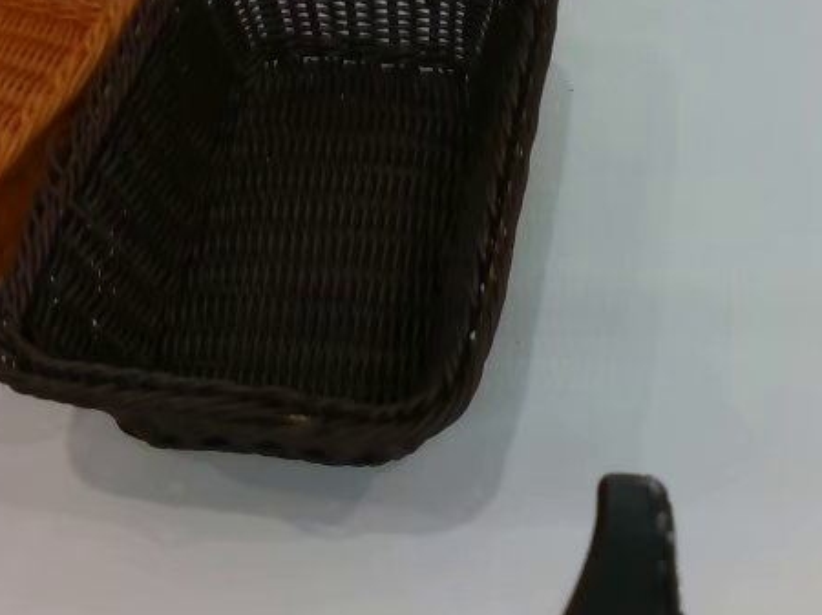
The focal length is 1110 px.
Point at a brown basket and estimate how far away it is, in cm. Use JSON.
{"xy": [267, 252], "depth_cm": 57.0}
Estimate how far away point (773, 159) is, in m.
0.594
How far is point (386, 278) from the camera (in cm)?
56.0
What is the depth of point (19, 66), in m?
0.684
